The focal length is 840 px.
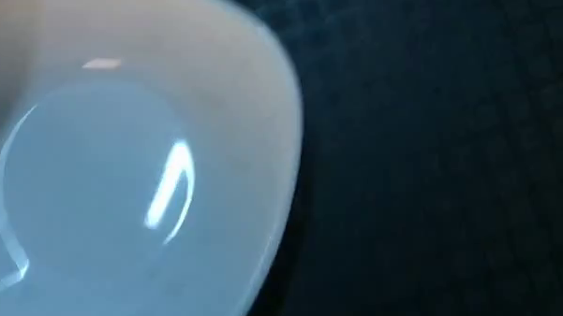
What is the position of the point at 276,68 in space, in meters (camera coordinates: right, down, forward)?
(-0.001, -0.026, 0.244)

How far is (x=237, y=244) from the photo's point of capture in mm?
248

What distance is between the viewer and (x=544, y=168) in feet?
0.88

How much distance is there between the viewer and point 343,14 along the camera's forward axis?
0.924 feet

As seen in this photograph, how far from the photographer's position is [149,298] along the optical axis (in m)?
0.25

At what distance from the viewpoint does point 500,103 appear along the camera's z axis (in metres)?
0.27

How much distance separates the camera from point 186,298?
246 mm

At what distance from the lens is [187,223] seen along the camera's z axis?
25.3cm

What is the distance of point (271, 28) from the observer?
0.921ft

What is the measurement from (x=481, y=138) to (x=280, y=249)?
72 millimetres

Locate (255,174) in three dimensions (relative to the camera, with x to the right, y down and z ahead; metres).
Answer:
(-0.008, 0.005, 0.250)

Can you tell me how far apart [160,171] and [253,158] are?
0.098ft

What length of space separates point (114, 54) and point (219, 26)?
3.4cm

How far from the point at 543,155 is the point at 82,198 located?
0.469ft

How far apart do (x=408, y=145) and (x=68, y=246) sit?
110 millimetres

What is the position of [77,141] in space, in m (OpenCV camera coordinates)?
(-0.063, -0.005, 0.257)

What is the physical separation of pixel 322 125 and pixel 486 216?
0.190 feet

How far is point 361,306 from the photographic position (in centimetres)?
25.8
